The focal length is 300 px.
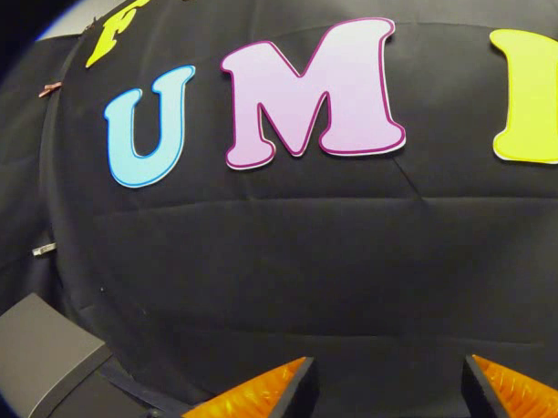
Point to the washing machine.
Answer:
(47, 356)

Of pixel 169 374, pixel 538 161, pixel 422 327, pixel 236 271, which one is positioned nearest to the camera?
pixel 538 161

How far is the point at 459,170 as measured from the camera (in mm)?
453

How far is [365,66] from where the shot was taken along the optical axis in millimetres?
490

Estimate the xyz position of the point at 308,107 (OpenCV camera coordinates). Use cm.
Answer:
(4.2, -21.9, 54.1)

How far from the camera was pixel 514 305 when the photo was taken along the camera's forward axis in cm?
42.3

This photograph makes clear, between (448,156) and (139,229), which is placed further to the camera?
(139,229)

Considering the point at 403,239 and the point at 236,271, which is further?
the point at 236,271

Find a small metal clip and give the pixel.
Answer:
(44, 249)

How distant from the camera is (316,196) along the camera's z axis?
0.566 m

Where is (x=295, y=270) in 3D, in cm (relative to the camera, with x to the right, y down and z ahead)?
(3.2, 14.4, 61.4)

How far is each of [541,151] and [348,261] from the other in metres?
0.448

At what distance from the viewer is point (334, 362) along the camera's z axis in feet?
2.015

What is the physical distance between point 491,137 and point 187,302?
0.840 metres

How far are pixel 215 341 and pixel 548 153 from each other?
94.2cm

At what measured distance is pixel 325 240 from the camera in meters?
0.573

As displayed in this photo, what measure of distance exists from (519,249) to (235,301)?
2.115ft

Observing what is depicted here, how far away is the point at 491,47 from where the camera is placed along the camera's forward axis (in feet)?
1.259

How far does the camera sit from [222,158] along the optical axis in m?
0.647
